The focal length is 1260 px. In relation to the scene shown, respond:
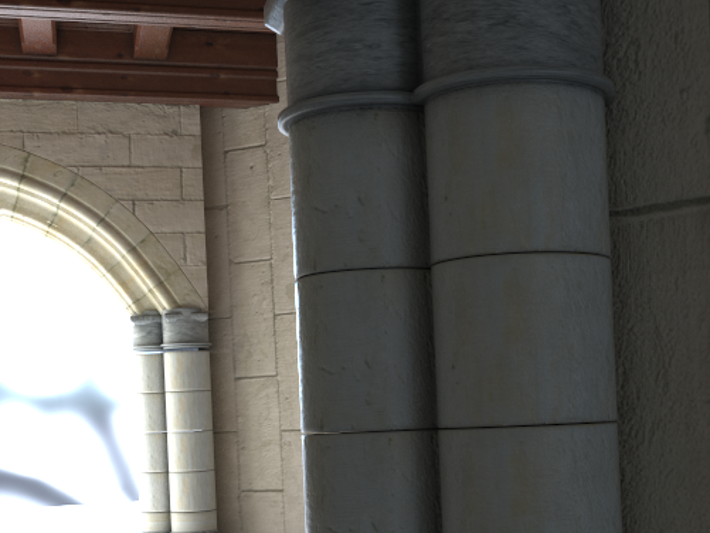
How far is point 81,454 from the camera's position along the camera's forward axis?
8982 mm

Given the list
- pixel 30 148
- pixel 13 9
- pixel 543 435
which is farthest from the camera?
pixel 30 148

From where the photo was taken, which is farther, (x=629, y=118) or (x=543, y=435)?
(x=629, y=118)

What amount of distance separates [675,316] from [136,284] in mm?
6012

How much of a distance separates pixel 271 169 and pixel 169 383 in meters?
1.38

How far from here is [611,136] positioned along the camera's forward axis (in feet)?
6.11

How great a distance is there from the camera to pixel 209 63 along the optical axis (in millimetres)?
7475

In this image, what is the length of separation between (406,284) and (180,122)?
5892mm

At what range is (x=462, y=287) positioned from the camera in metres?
1.71

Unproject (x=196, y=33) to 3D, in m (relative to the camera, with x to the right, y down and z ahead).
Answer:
(-0.89, -1.30, 7.48)

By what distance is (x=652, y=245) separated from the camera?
1.79 metres

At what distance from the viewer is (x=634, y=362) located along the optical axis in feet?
5.91

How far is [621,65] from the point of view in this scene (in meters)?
1.86

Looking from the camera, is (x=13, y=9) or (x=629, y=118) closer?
(x=629, y=118)

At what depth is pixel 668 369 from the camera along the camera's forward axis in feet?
5.76

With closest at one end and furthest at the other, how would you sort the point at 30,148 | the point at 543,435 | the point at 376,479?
the point at 543,435
the point at 376,479
the point at 30,148

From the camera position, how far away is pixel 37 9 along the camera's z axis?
5.87m

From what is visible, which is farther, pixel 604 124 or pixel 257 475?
pixel 257 475

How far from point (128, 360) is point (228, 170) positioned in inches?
82.3

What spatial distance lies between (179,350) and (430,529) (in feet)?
19.6

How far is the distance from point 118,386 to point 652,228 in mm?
7654

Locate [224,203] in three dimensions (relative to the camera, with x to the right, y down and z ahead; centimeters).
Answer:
(-77, -36, 770)

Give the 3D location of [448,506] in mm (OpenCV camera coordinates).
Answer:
(129, 333, 1719)
